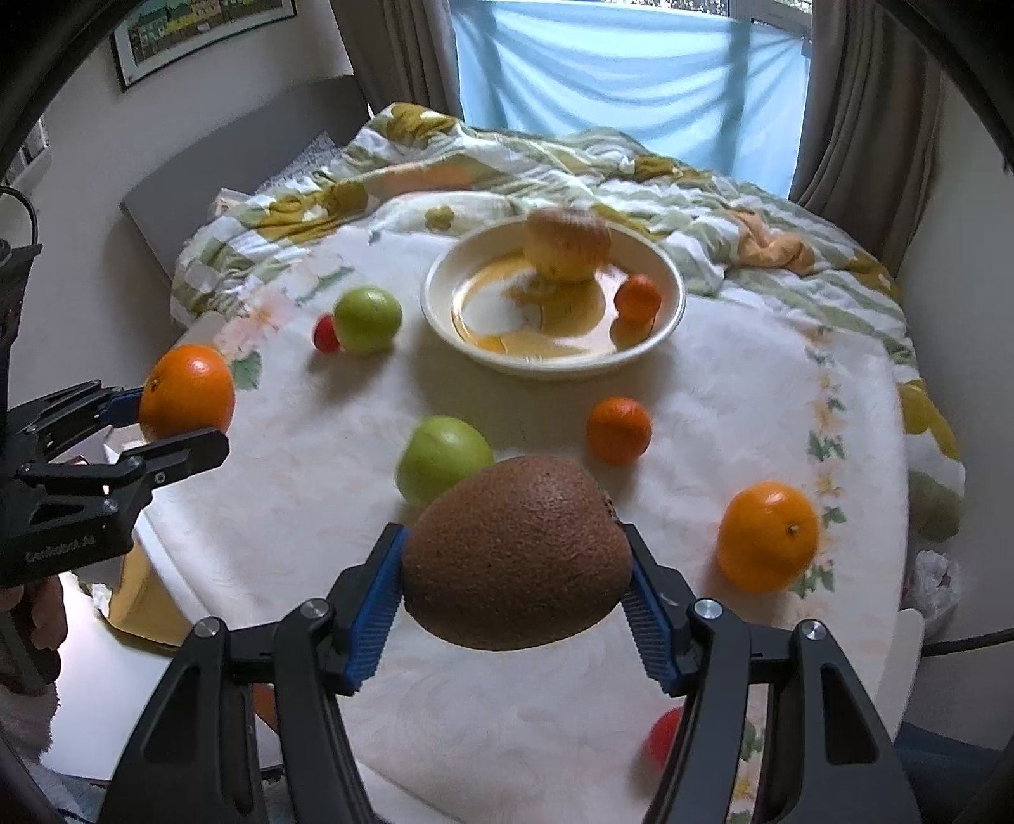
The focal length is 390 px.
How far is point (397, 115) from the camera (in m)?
0.860
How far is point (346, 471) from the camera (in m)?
0.239
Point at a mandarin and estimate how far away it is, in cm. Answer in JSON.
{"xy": [618, 430], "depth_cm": 20.4}
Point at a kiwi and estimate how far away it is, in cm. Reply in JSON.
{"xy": [517, 552], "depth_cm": 8.5}
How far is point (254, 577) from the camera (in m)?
0.202
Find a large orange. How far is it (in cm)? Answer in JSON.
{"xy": [187, 392], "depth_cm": 12.3}
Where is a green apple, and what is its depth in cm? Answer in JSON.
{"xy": [441, 457], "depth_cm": 18.4}
